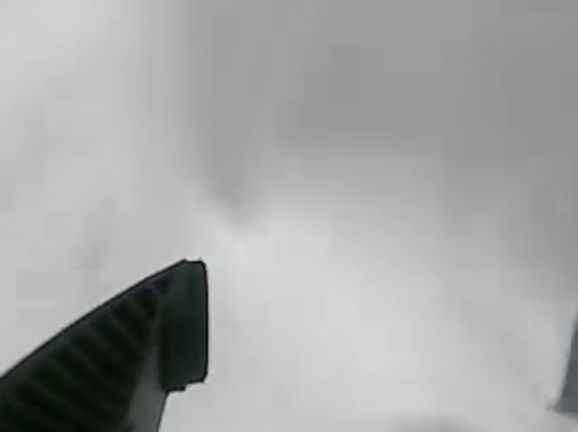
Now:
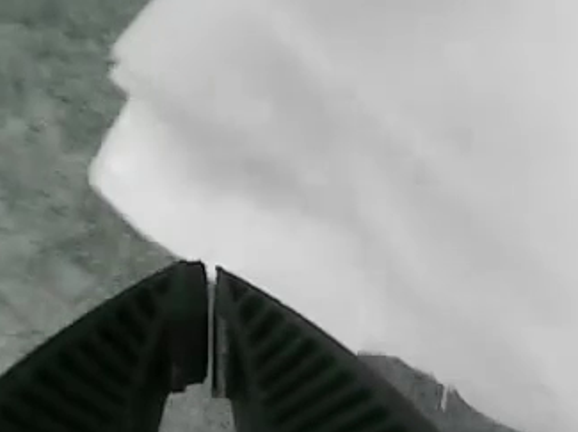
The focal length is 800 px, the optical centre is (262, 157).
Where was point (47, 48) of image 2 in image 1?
out of view
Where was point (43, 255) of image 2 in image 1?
out of view
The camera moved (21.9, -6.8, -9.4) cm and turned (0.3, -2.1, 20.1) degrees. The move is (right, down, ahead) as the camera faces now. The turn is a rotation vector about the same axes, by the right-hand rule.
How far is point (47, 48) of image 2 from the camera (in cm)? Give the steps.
Same point in image 1: out of view, so can't triangulate
Estimated depth: about 20.2 cm
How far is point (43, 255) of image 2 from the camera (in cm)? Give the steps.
Same point in image 1: out of view, so can't triangulate
Estimated depth: about 22.3 cm
